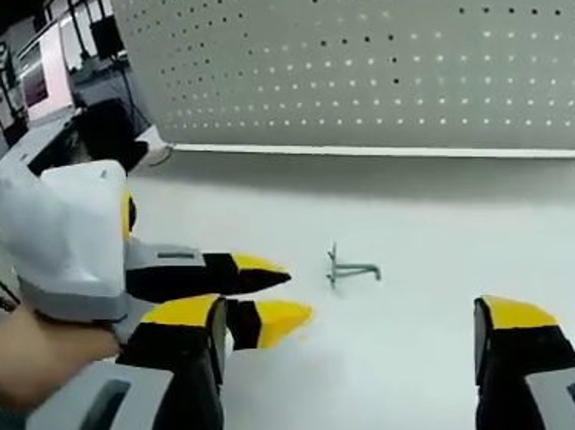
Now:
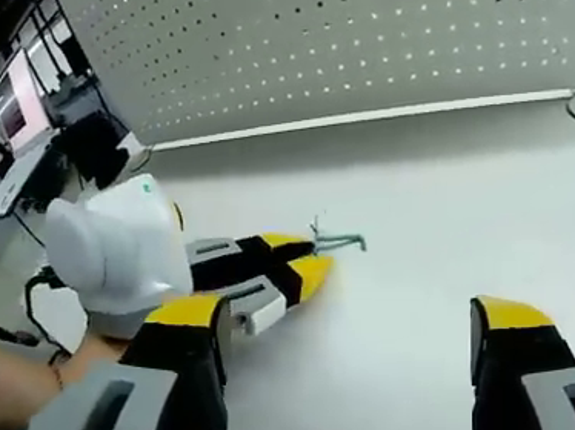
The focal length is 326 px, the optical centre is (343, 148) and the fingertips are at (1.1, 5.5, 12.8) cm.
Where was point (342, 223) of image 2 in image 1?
[359, 252]
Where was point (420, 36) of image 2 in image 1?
[456, 83]
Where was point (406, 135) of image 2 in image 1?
[427, 176]
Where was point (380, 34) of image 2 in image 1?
[418, 77]
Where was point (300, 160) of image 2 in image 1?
[320, 185]
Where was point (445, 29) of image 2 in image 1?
[479, 81]
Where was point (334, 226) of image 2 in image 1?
[351, 254]
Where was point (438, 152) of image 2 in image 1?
[457, 196]
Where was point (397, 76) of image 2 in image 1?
[428, 118]
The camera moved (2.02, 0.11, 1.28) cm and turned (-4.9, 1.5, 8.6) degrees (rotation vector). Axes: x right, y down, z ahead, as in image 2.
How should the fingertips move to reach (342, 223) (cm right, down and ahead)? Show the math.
Match in image 1: (359, 252)
Lens distortion: too large to triangulate
Depth by eye ≈ 28.9 cm
Right of the camera = (x - centre x) * depth / focal length = (342 - 343) * 28.9 / 326 = -0.1 cm
Down from the camera = (y - centre y) * depth / focal length = (223 - 148) * 28.9 / 326 = 6.6 cm
From the fingertips = (right, down, depth) - fingertips = (-0.1, 6.6, 28.9) - (1.1, 5.5, 12.8) = (-1.2, 1.1, 16.1) cm
Would closing now pinch that exact spot? no
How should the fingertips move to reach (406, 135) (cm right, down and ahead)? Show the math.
Match in image 1: (427, 176)
Lens distortion: too large to triangulate
Depth by eye ≈ 35.7 cm
Right of the camera = (x - centre x) * depth / focal length = (406 - 343) * 35.7 / 326 = 6.9 cm
Down from the camera = (y - centre y) * depth / focal length = (135 - 148) * 35.7 / 326 = -1.4 cm
From the fingertips = (right, down, depth) - fingertips = (6.9, -1.4, 35.7) - (1.1, 5.5, 12.8) = (5.8, -6.9, 22.9) cm
Would closing now pinch that exact spot? no
